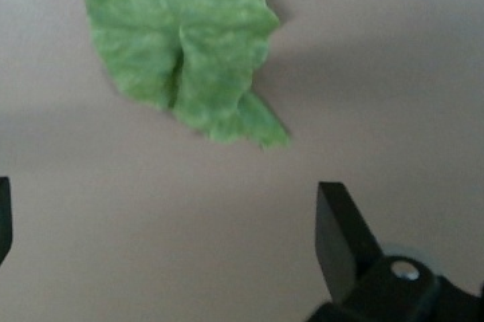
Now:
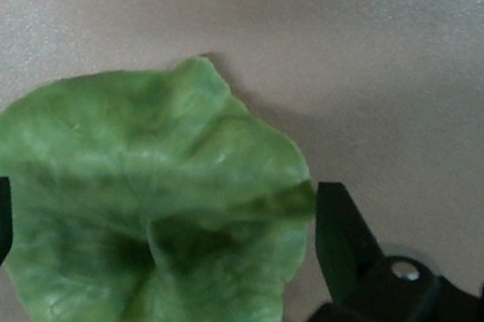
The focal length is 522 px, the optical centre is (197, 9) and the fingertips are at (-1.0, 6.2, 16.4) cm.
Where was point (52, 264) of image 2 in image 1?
[127, 55]
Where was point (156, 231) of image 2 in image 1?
[184, 32]
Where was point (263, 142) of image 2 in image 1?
out of view
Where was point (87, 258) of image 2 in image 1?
[147, 50]
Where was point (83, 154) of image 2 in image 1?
out of view
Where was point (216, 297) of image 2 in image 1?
[215, 68]
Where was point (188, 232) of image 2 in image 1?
[202, 33]
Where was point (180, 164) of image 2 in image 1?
out of view
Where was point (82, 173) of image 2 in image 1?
[144, 3]
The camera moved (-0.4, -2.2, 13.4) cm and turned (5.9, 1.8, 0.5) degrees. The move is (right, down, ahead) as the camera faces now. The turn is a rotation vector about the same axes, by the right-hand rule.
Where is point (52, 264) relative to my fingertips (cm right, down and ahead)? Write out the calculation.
Match in image 1: (127, 55)
Lens distortion: small
Without the rotation = (127, 55) rotated by (-5.9, -1.8, -0.5) degrees = (110, 111)
Disparity in y = 111 − 264 = -153 px
Pixels from centre = 111 − 9 = 102 px
Depth = (focal length × move down − pixels from centre × move ahead) ÷ disparity = (522 × (-2.2) − 102 × 13.4) ÷ (-153) = (-1148.4 − 1366.8) ÷ (-153) = -2515.2 ÷ (-153) = 16.4 cm
Right of the camera = (x − centre x) × depth ÷ focal length = (52 − 197) × 16.4 ÷ 522 = -4.6 cm
Down from the camera = (y − centre y) × depth ÷ focal length = (264 − 9) × 16.4 ÷ 522 = 8.0 cm
Offset = (right, down, depth) − fingertips = (-4.6, 8.0, 16.4) − (-1.0, 6.2, 16.4) = (-3.6, 1.8, 0.0) cm
Between the fingers? no
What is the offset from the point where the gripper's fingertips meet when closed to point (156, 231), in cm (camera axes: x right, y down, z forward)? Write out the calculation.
Match in image 1: (184, 32)
Lens distortion: small
Without the rotation = (184, 32) rotated by (-5.9, -1.8, -0.5) degrees = (168, 87)
Disparity in y = 87 − 231 = -144 px
Pixels from centre = 87 − 9 = 78 px
Depth = (focal length × move down − pixels from centre × move ahead) ÷ disparity = (522 × (-2.2) − 78 × 13.4) ÷ (-144) = (-1148.4 − 1045.2) ÷ (-144) = -2193.6 ÷ (-144) = 15.2 cm
Right of the camera = (x − centre x) × depth ÷ focal length = (156 − 197) × 15.2 ÷ 522 = -1.2 cm
Down from the camera = (y − centre y) × depth ÷ focal length = (231 − 9) × 15.2 ÷ 522 = 6.5 cm
Offset = (right, down, depth) − fingertips = (-1.2, 6.5, 15.2) − (-1.0, 6.2, 16.4) = (-0.2, 0.3, -1.2) cm
Between the fingers? yes
